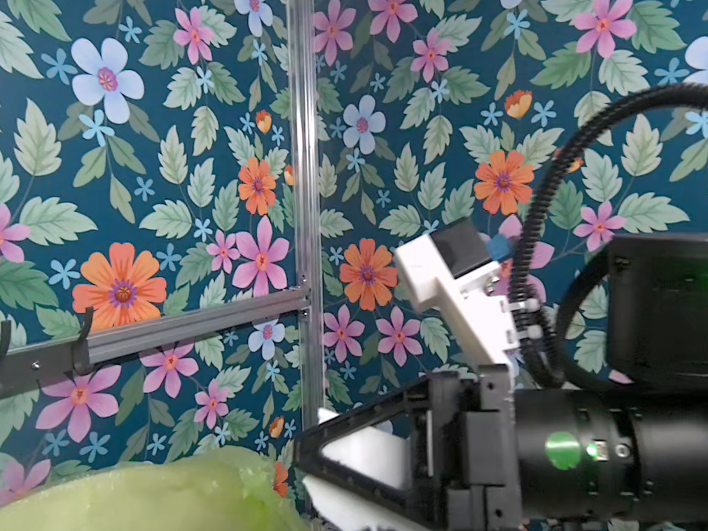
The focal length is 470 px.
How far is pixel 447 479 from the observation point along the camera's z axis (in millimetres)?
201

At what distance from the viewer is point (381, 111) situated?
81.0cm

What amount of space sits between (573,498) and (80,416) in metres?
0.582

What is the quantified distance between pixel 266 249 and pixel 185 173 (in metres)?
0.192

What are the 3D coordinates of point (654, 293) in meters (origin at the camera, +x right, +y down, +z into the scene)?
(0.125, 0.011, 0.187)

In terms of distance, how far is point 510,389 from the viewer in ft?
0.650

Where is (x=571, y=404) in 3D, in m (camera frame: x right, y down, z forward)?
(0.099, 0.060, 0.205)

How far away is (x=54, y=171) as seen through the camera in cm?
54.7

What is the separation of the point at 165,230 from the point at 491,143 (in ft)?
1.591

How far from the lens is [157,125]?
2.123 feet

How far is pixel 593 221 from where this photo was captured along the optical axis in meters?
0.643

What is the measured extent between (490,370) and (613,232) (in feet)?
1.723

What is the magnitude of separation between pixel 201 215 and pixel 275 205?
16.1 cm

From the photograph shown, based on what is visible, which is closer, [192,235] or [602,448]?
[602,448]

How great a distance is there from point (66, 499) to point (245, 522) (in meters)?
0.198

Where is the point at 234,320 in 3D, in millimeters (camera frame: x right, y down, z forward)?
(-182, 81, 732)

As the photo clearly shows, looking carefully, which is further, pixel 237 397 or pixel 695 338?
pixel 237 397

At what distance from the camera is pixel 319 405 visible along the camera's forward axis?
36.64 inches

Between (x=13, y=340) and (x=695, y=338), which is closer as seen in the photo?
(x=695, y=338)

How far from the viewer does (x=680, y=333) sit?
0.185 meters

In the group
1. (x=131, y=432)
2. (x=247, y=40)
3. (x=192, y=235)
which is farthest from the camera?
(x=247, y=40)

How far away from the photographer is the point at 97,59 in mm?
580

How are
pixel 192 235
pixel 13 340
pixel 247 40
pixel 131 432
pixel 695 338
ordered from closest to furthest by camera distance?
pixel 695 338 → pixel 13 340 → pixel 131 432 → pixel 192 235 → pixel 247 40
